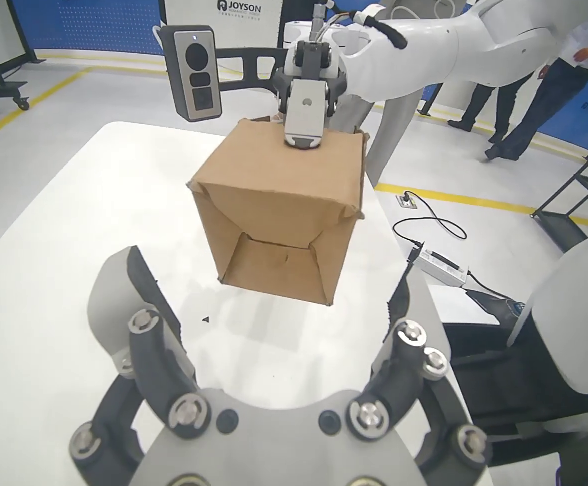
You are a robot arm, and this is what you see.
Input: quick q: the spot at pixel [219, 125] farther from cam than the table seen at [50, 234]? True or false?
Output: True
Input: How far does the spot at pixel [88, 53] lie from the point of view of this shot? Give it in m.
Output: 2.277 meters
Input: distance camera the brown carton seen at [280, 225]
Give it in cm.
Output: 12.7 centimeters
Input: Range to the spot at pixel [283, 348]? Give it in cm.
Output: 26.6 centimeters
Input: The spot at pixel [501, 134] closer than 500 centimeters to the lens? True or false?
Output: True
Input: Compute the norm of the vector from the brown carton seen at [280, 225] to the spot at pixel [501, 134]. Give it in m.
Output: 3.401 meters
